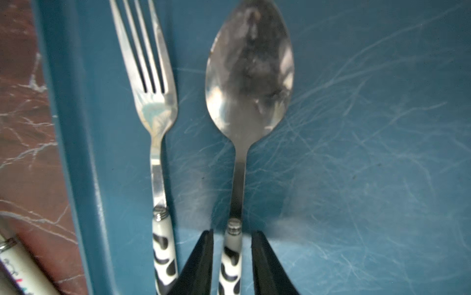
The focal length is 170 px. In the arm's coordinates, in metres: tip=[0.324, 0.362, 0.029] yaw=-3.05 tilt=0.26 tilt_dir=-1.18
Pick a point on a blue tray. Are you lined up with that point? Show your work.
Blue tray: at (359, 186)
Where the gripper would land: (233, 240)
Gap right in the picture ~ 0.066 m
Gap up in the picture ~ 0.032 m
Picture right, in the arm's axes = (cos(yaw), sin(yaw)) = (cos(-3.05), sin(-3.05)) = (-0.996, -0.091)
Picture up, in the arm's axes = (-sin(yaw), cos(yaw)) = (0.091, -0.996)
Move = gap right * picture right + gap up * picture up = 0.066 * (-0.996, -0.091) + 0.032 * (0.091, -0.996) = (-0.063, -0.038) m
Target = tip + move = (0.324, 0.362) + (-0.063, -0.038) = (0.261, 0.324) m
Distance to move = sqrt((-0.063)**2 + (-0.038)**2) = 0.074 m
Lined up (within 0.02 m)? 0.074 >= 0.02, so no
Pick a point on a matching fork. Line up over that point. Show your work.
Matching fork: at (154, 97)
Where the gripper would land: (233, 240)
Gap right in the picture ~ -0.040 m
Gap up in the picture ~ 0.074 m
Picture right, in the arm's axes = (cos(yaw), sin(yaw)) = (cos(-3.05), sin(-3.05)) = (-0.996, -0.091)
Picture up, in the arm's axes = (-sin(yaw), cos(yaw)) = (0.091, -0.996)
Move = gap right * picture right + gap up * picture up = -0.040 * (-0.996, -0.091) + 0.074 * (0.091, -0.996) = (0.047, -0.070) m
Target = tip + move = (0.324, 0.362) + (0.047, -0.070) = (0.371, 0.292) m
Distance to move = sqrt(0.047**2 + (-0.070)**2) = 0.084 m
Lined up before moving (within 0.02 m)? 0.084 >= 0.02, so no
